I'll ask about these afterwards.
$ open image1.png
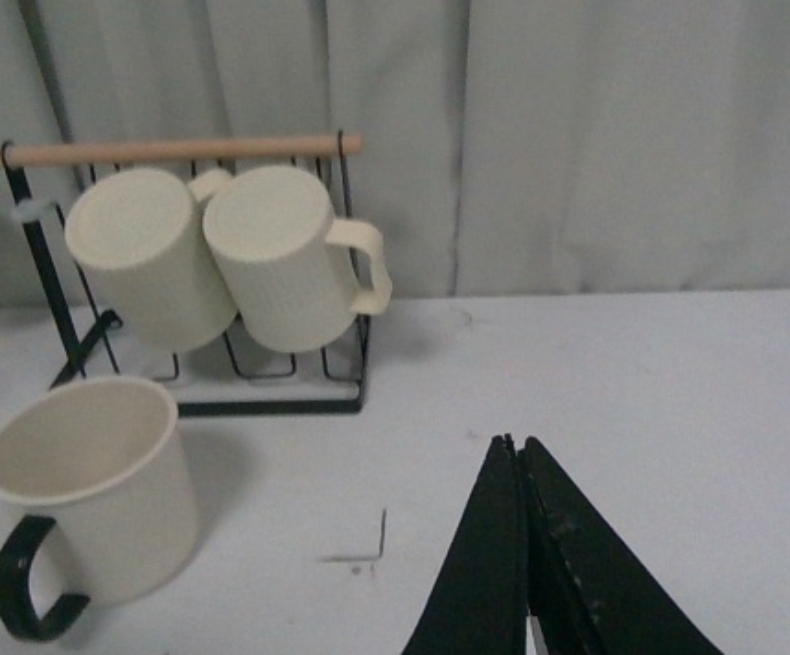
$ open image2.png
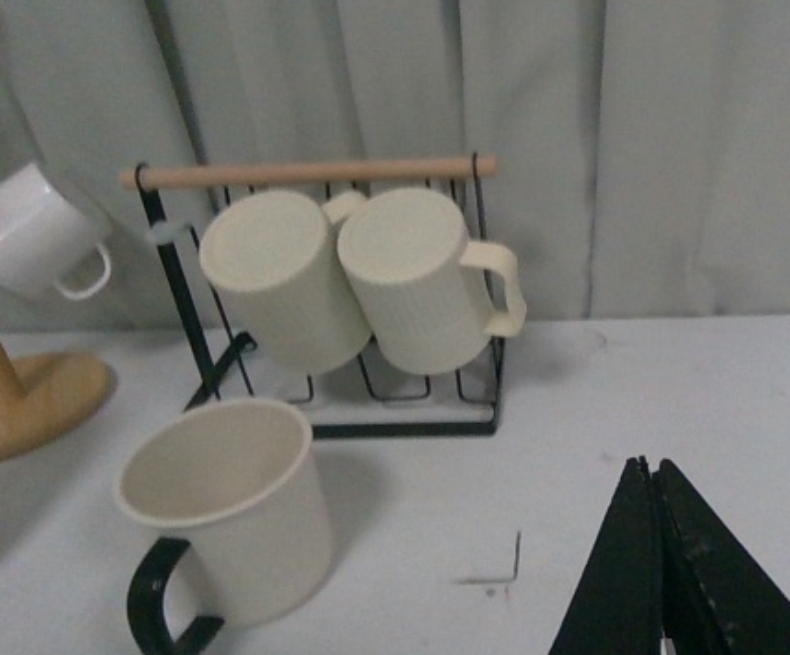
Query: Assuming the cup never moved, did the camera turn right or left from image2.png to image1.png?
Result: right
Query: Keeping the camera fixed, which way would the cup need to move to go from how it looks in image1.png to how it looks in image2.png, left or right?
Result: right
